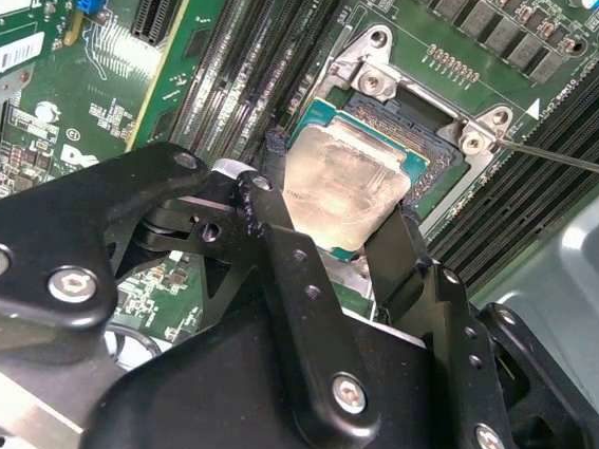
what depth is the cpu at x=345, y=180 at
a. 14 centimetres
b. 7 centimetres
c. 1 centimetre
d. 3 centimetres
a.
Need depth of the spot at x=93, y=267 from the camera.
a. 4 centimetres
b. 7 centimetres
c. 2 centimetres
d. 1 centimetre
b.
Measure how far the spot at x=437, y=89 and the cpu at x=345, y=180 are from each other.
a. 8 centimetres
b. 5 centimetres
b.
